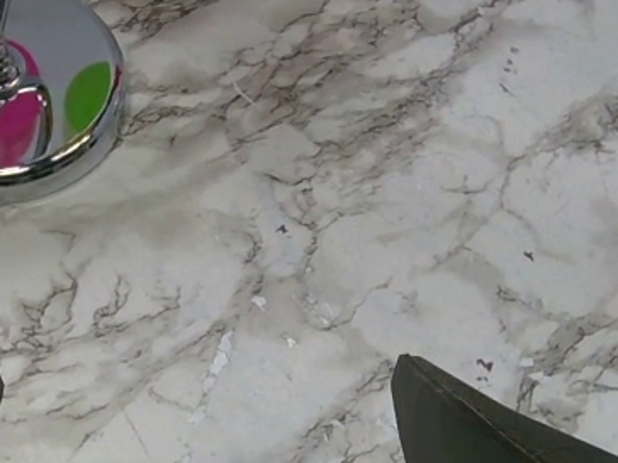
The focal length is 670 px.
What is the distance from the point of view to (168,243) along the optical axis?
0.37 meters

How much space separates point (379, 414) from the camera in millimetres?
356

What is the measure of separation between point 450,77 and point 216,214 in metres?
0.19

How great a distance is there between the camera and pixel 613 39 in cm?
52.1

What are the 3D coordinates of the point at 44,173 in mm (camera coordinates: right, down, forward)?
(-143, -32, 349)

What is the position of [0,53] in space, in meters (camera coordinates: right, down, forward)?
(-0.165, -0.096, 0.347)

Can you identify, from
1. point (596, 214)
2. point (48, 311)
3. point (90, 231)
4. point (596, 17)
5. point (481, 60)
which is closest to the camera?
point (48, 311)

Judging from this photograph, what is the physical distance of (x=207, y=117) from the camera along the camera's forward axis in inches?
16.02

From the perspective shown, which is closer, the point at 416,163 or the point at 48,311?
the point at 48,311

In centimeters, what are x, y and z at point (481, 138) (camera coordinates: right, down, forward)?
(11.0, -5.9, 45.2)

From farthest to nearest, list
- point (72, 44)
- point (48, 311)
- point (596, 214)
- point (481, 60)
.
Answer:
point (481, 60)
point (596, 214)
point (72, 44)
point (48, 311)

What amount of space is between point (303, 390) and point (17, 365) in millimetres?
148

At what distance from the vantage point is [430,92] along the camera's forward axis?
45.8 centimetres

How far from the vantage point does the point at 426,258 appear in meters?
0.40

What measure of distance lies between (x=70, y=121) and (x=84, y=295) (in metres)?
0.10

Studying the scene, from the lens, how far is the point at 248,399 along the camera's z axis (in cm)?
34.1

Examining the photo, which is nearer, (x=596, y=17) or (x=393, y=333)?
(x=393, y=333)

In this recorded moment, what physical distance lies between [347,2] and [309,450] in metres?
0.30

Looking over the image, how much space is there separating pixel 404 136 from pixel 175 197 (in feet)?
0.50

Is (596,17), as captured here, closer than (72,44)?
No

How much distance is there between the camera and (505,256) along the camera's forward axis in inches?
16.46

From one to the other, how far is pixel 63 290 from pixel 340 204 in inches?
6.62

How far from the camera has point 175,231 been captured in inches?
14.56
